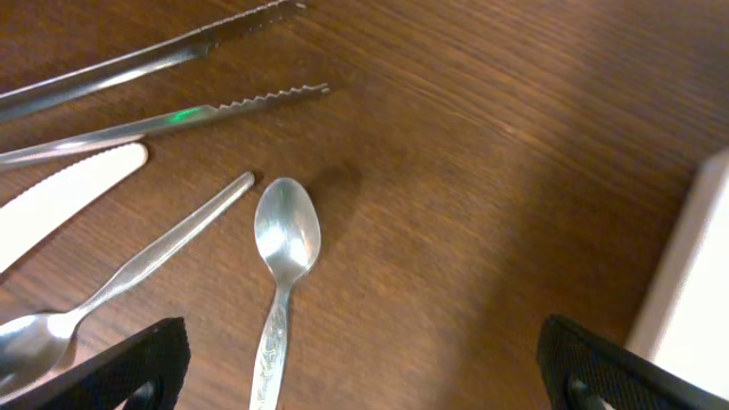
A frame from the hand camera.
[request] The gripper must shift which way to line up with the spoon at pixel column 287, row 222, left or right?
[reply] Left
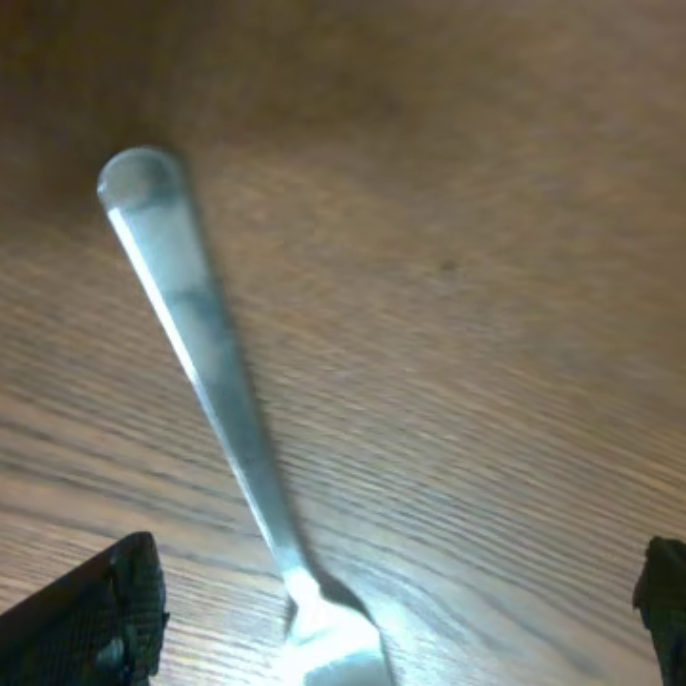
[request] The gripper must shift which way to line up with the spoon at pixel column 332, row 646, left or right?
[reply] Left
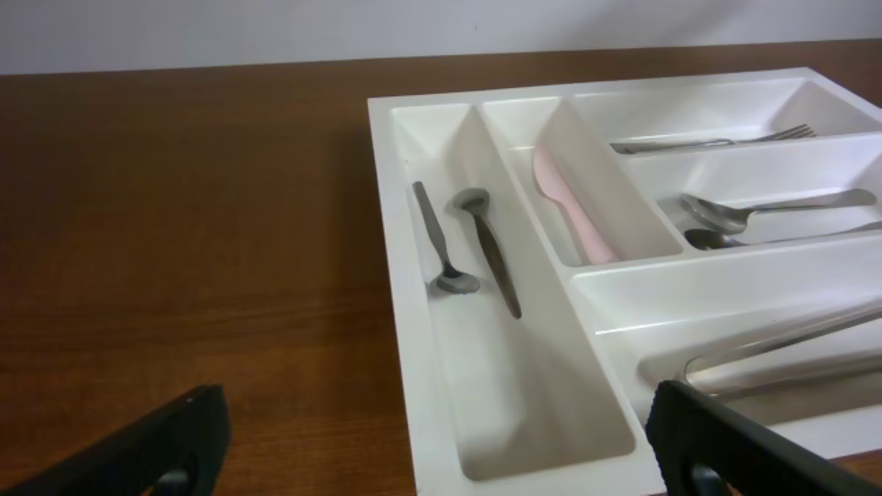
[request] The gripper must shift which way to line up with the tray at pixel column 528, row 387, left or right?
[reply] Right
